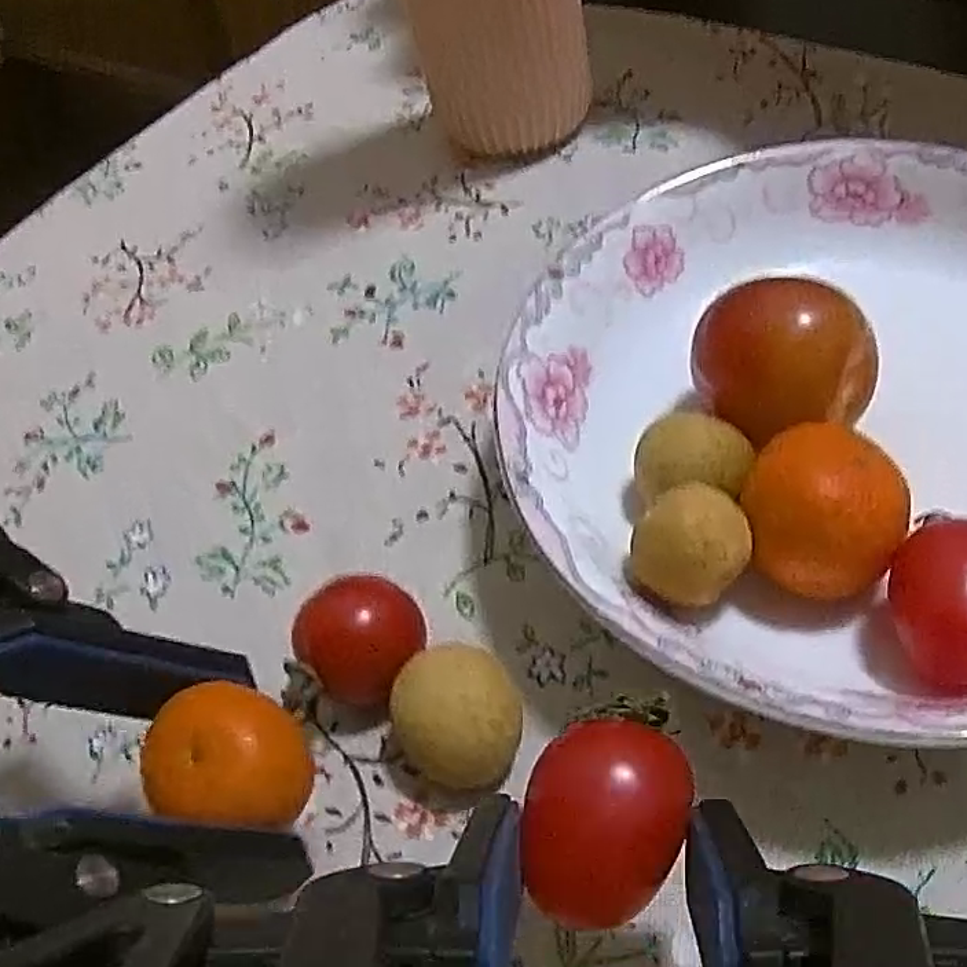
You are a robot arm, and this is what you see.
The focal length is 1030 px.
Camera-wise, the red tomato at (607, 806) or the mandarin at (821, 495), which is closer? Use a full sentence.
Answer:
In the depth comparison of the red tomato at (607, 806) and the mandarin at (821, 495), the closer one is the red tomato.
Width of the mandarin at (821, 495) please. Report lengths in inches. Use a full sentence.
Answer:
The physical width of the mandarin at (821, 495) comes out to 1.3in.
